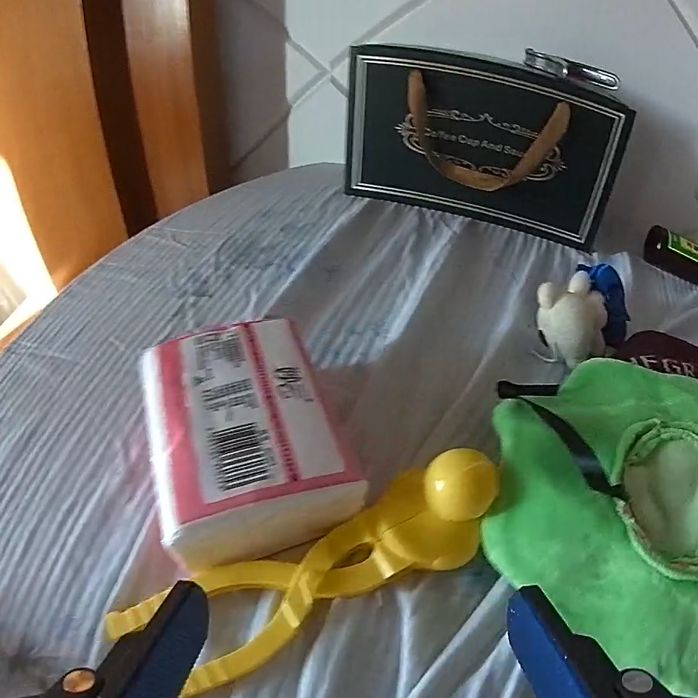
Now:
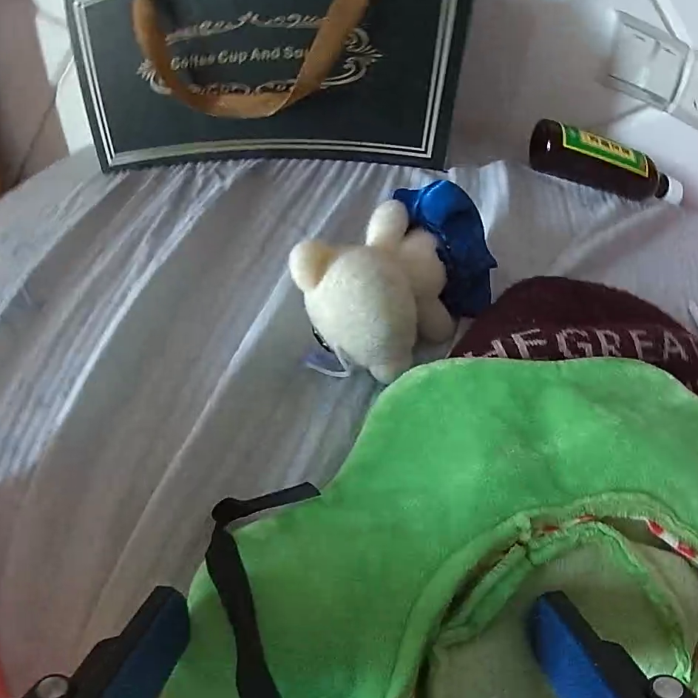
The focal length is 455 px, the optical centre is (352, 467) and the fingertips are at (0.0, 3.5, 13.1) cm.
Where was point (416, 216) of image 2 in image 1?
[594, 282]
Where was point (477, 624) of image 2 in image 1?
[640, 457]
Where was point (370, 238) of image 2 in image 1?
[571, 289]
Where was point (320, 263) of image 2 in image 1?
[555, 296]
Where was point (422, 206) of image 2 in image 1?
[597, 277]
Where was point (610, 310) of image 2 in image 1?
[691, 355]
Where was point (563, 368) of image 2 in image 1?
[666, 376]
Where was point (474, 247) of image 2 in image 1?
[620, 306]
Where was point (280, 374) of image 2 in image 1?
[519, 352]
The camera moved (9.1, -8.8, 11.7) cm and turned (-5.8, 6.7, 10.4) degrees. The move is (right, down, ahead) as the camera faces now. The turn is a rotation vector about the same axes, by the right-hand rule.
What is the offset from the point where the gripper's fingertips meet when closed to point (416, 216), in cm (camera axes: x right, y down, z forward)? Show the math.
Same point in image 1: (594, 282)
Lens distortion: too large to triangulate
Depth by eye ≈ 17.5 cm
Right of the camera ≈ 2.8 cm
Down from the camera ≈ -10.9 cm
Offset = (right, down, depth) − fingertips = (2.8, -10.9, 17.5) − (0.0, 3.5, 13.1) = (2.8, -14.4, 4.4) cm
Would the fingertips close on that exact spot? no
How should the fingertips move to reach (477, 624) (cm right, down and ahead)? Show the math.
Same point in image 1: (640, 457)
Lens distortion: too large to triangulate
Depth by eye ≈ 9.5 cm
Right of the camera ≈ 2.8 cm
Down from the camera ≈ 3.5 cm
Offset = (right, down, depth) − fingertips = (2.8, 3.5, 9.5) − (0.0, 3.5, 13.1) = (2.8, 0.0, -3.6) cm
Would the fingertips close on that exact spot? maybe
